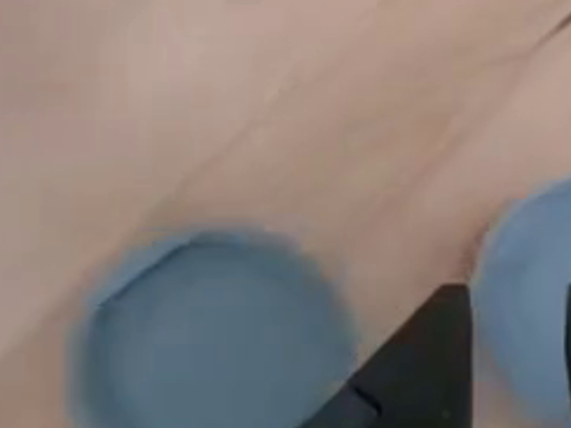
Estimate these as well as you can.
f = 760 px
Q: So how far away from us is pixel (122, 419) in this picture?
A: 18.6 cm
Q: Need to know the nearer one: pixel (366, 417) or pixel (104, 412).
A: pixel (366, 417)
Q: Depth estimate for pixel (555, 359), please.
A: 17.6 cm
